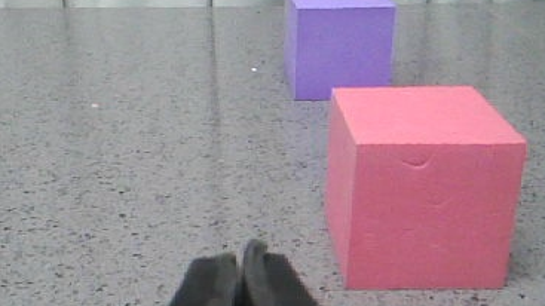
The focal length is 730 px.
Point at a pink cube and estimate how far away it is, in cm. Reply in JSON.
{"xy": [425, 159], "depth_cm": 25.1}
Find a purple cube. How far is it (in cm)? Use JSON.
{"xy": [340, 27], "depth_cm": 44.5}
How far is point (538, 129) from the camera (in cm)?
41.5
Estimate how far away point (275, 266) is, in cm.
11.2
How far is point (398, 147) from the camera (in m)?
0.249
